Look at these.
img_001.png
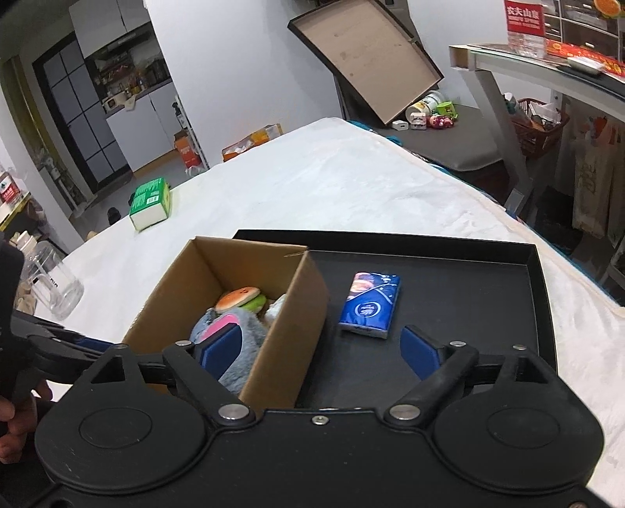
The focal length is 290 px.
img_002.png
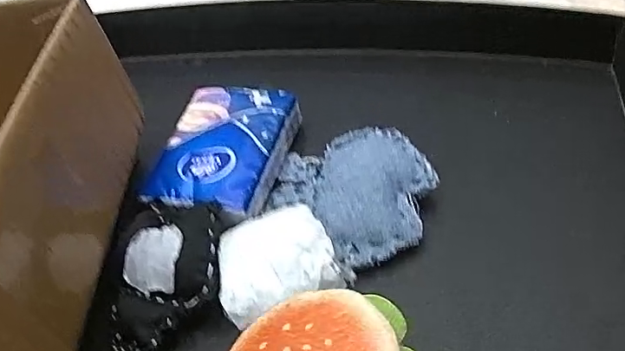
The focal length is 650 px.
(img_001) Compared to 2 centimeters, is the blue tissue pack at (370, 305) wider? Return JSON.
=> {"estimate": true}
